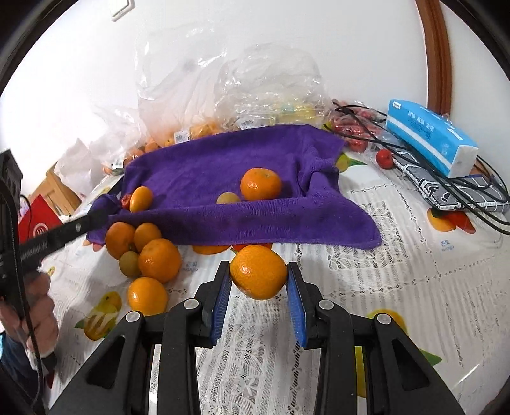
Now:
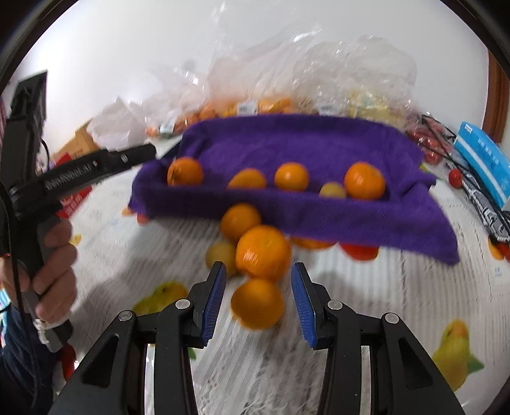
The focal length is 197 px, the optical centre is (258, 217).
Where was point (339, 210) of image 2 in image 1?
[222, 215]
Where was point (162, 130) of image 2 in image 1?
[114, 167]
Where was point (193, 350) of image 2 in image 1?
hidden
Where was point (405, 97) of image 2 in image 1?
[315, 93]
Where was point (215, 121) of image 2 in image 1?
[153, 153]
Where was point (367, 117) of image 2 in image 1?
[285, 123]
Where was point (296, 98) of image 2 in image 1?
[217, 119]
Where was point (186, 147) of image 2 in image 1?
[129, 181]
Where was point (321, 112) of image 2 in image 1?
[242, 127]
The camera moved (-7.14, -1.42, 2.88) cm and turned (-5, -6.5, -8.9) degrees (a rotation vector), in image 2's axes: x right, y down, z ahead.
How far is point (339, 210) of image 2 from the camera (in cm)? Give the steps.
Match in image 1: (222, 215)
Lens distortion: too large to triangulate
Estimated depth ≈ 14.0 cm
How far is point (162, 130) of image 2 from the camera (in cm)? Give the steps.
Match in image 1: (114, 167)
Lens distortion: too large to triangulate
Estimated depth ≈ 37.5 cm
